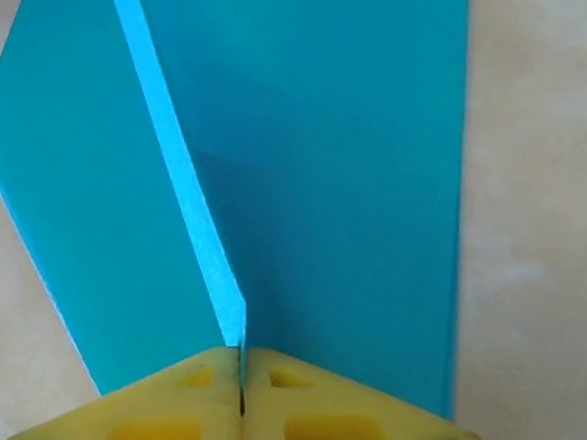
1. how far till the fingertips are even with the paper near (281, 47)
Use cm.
4.5 cm
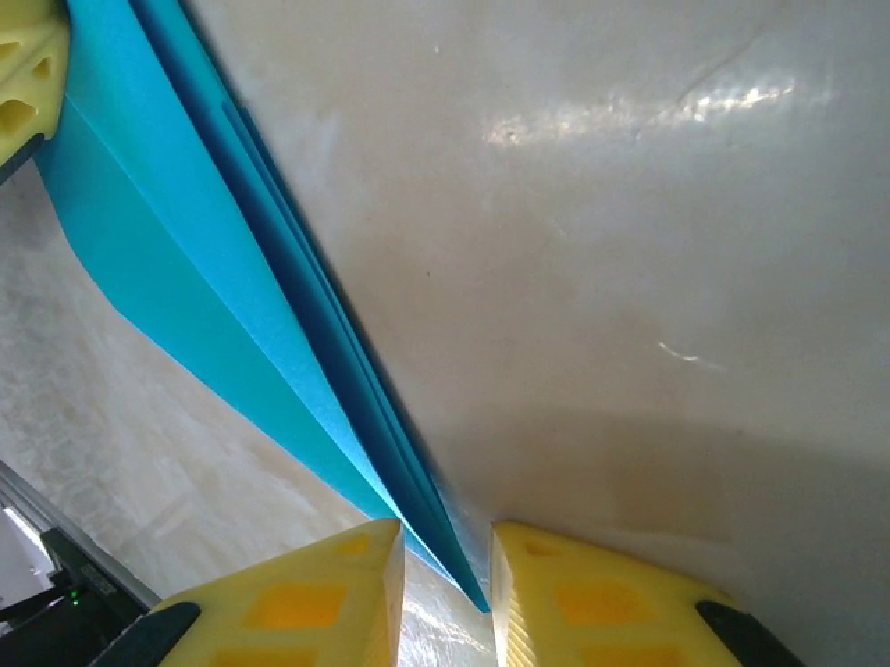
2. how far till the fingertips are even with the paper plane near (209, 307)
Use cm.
4.6 cm
